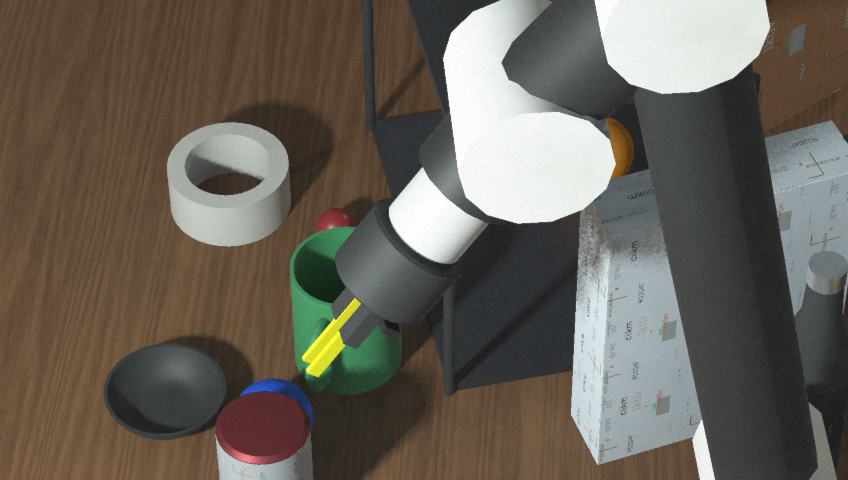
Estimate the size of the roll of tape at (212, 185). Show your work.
Actual size ≈ 10.5 cm
Edges: (169, 188), (289, 180)
Apparent size = √((289 - 169)² + (188 - 180)²) = 120 px
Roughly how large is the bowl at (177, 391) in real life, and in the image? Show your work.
Actual size ≈ 10.1 cm
Edges: (103, 391), (225, 391)
Apparent size = 225 - 103 = 122 px
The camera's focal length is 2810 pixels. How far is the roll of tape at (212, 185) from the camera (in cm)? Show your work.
Depth = focal length × actual size / apparent size = 2810 × 10.5 / 120 = 245.9 cm
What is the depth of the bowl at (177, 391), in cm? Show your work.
Depth = focal length × actual size / apparent size = 2810 × 10.1 / 122 = 232.6 cm
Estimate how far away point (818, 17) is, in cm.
250.3
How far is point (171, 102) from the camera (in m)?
2.596
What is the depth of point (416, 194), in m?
1.896
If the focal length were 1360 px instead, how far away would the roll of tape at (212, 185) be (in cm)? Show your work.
Depth = focal length × actual size / apparent size = 1360 × 10.5 / 120 = 119.0 cm
